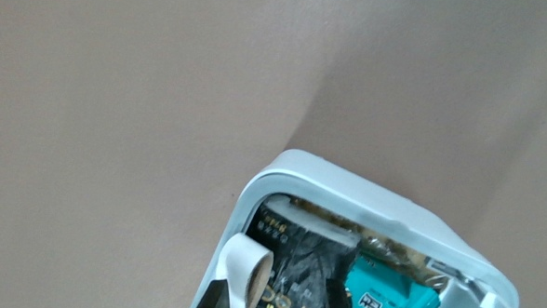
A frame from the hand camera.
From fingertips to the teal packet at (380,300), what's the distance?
52 mm
